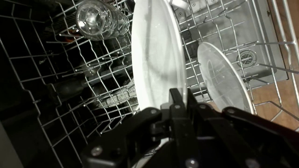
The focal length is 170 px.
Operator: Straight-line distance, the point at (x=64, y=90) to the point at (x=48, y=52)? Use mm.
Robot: 128 mm
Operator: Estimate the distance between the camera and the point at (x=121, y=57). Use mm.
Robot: 484 mm
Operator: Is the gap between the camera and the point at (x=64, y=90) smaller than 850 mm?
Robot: yep
